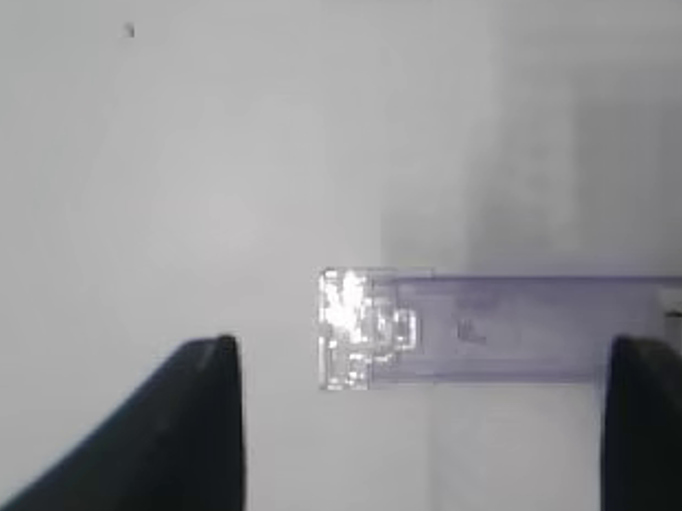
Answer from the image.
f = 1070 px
Prompt: How far does the spot at pixel column 130, row 479 lie from the point of view of this shot?
Response: 3.5 inches

Prompt: What distance separates the spot at pixel column 130, row 479 from the spot at pixel column 311, row 170?
Response: 10.3 inches

Prompt: Camera distance of the spot at pixel column 311, row 170?
Response: 13.6 inches

Prompt: What's the distance to the spot at pixel column 25, row 305 from the camera position?
Response: 14.1 inches

Prompt: distance from camera to the spot at pixel column 368, row 89?
Response: 13.5 inches

Prompt: I want to know how far the spot at pixel column 144, row 395 is from the camera.
Response: 4.1 inches

Prompt: does the spot at pixel column 502, row 375 exceed 6.8 inches in distance from the camera
(Y/N)
Response: Y

